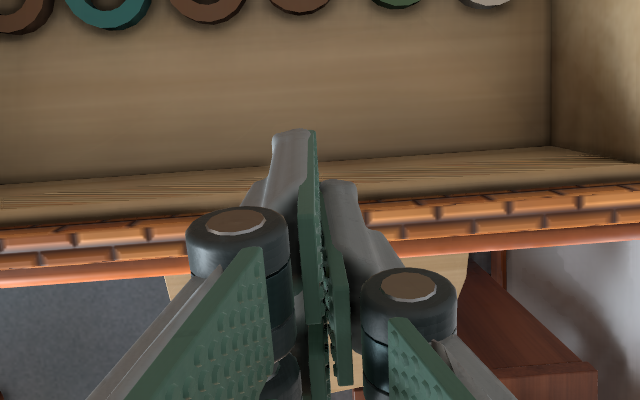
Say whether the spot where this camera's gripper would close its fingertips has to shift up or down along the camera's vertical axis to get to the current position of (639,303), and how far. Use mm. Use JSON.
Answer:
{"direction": "down", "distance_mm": 97}

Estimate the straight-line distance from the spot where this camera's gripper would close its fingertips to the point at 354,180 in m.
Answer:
0.109

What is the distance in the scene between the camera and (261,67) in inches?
13.87

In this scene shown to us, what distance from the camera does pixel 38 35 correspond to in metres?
0.344

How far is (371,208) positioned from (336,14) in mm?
150

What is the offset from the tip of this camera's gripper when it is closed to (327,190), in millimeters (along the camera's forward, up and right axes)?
(3, 16, 2)

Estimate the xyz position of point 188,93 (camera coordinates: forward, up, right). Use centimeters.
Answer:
(35.3, 6.3, -7.7)

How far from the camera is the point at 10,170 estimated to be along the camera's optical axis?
1.169 feet

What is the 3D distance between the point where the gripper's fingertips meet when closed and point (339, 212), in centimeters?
1.7

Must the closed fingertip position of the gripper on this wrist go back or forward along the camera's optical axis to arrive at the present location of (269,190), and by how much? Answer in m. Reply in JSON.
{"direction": "back", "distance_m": 0.039}

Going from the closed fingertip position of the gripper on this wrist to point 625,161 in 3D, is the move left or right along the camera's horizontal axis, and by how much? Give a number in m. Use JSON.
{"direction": "right", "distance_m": 0.144}

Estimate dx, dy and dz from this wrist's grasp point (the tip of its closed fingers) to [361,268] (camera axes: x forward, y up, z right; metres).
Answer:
(-0.039, -0.002, 0.009)

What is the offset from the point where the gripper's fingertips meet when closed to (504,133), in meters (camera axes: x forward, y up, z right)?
(0.190, 0.054, 0.112)

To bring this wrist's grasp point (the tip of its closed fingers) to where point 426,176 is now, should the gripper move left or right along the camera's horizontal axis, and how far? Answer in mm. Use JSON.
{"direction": "right", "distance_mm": 49}

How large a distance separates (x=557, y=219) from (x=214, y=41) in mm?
213

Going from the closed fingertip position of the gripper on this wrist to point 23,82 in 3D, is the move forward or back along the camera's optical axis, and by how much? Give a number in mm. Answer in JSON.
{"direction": "forward", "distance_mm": 172}

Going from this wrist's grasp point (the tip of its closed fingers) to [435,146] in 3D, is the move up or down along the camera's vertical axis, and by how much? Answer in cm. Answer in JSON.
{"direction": "up", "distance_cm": 4.6}

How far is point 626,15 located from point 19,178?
0.338 meters

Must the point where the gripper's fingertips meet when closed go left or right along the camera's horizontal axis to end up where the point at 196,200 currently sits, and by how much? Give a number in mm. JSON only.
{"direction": "left", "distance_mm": 54}

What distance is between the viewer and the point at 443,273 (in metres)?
0.587
